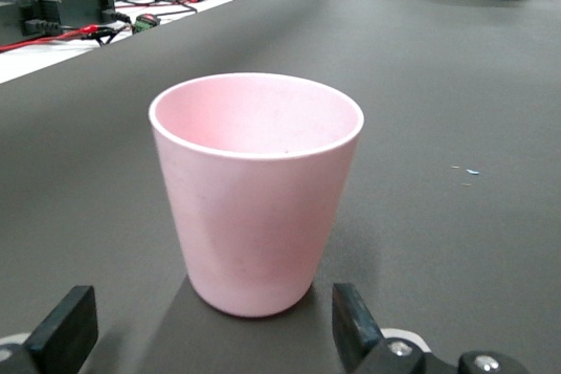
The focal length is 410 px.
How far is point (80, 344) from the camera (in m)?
0.135
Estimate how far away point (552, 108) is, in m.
0.368
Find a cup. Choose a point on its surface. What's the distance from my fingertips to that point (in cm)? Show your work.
Where the fingertips would meet: pixel (216, 312), depth: about 16.4 cm
Cup: pixel (246, 216), depth: about 12.9 cm
Ahead = object depth - fingertip depth = 12.9 - 16.4 = -3.5 cm
Right of the fingertips: about 1.2 cm
Down from the fingertips: about -4.4 cm
Straight-line distance = sqrt(ahead^2 + right^2 + down^2) = sqrt((-3.5)^2 + 1.2^2 + (-4.4)^2) = 5.7 cm
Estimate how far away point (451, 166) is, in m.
0.272
